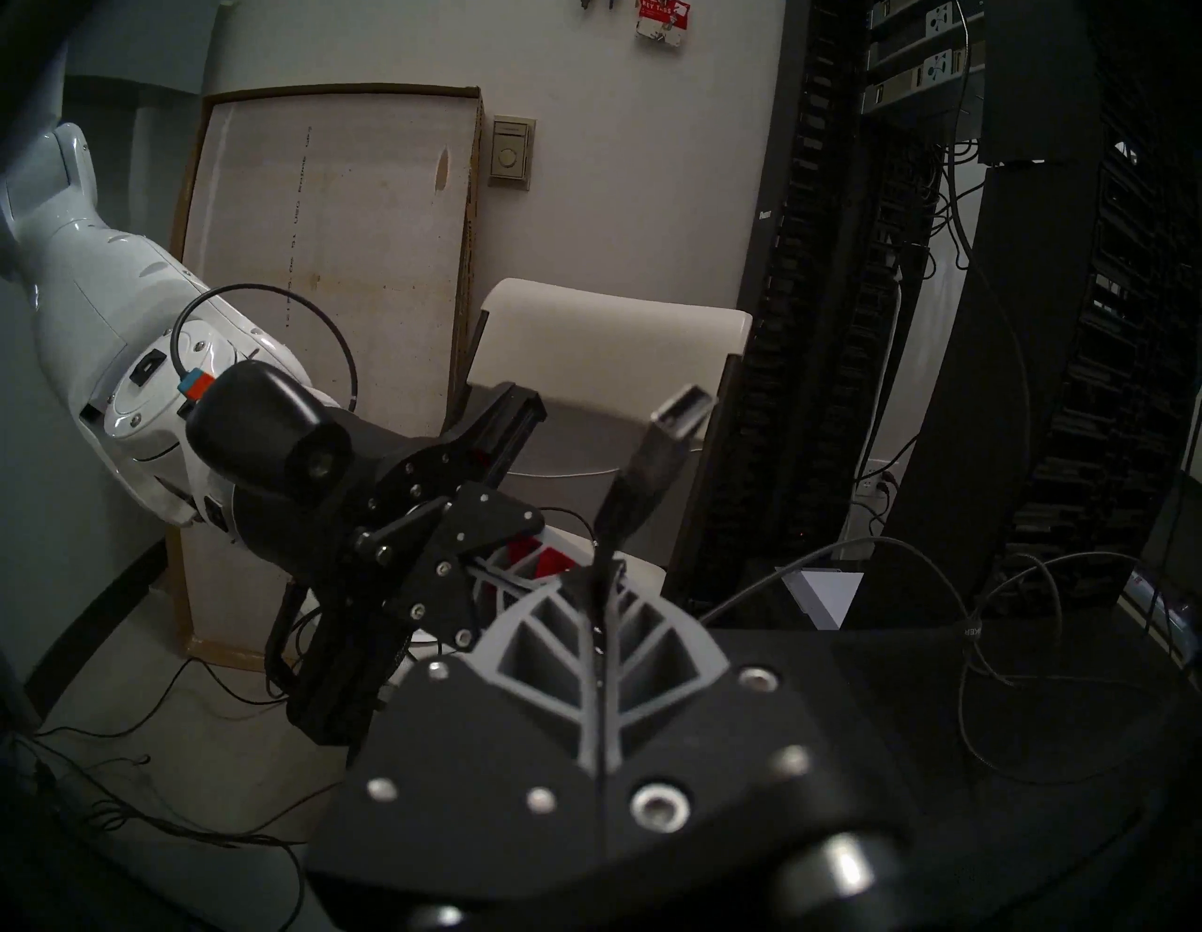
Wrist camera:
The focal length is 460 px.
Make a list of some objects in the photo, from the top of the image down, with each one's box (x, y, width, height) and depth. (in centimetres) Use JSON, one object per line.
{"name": "red object", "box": [639, 0, 52, 30], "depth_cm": 78.5}
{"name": "red white box", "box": [636, 0, 55, 47], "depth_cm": 79.1}
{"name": "black server rack", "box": [664, 0, 275, 610], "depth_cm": 85.6}
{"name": "brown framed white board", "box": [169, 85, 313, 583], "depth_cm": 81.4}
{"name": "white folding chair", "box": [467, 279, 284, 305], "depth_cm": 79.8}
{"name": "red object", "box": [533, 547, 44, 32], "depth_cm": 14.9}

